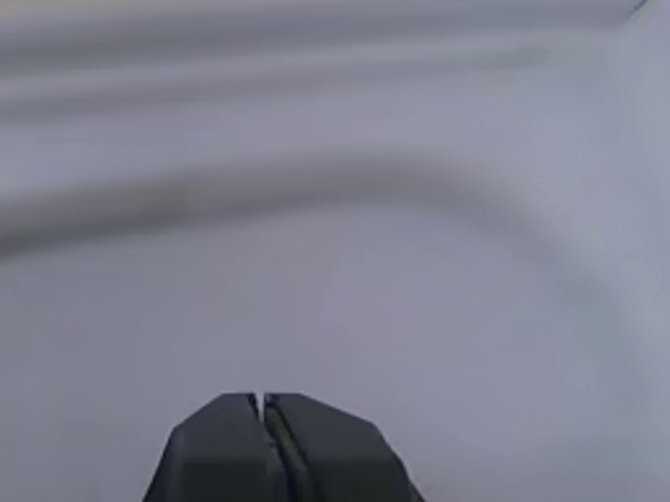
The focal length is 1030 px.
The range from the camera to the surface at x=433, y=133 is 5.4 inches.
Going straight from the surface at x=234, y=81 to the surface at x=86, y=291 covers 1.3 inches.
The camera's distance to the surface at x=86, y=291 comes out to 4.2 inches.
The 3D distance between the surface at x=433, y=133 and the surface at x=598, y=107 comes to 1.1 inches.
